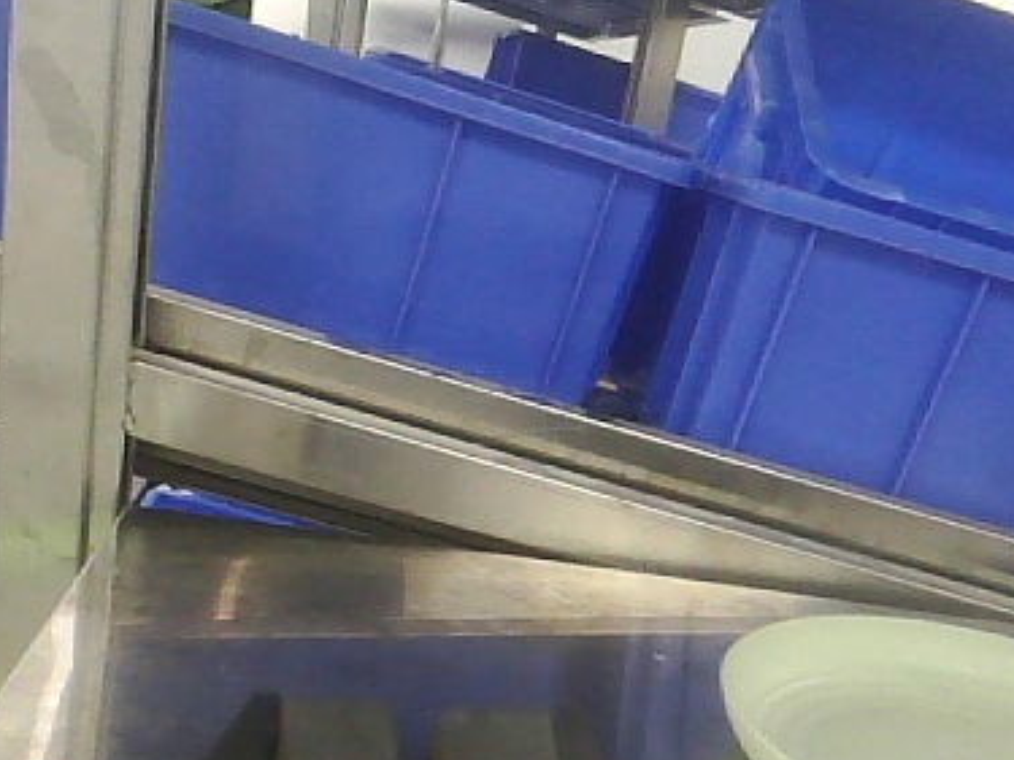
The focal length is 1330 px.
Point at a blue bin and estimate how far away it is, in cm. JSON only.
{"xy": [880, 352], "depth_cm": 74.7}
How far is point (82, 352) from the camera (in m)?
0.622
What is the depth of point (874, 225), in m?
0.711
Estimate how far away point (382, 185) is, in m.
0.802
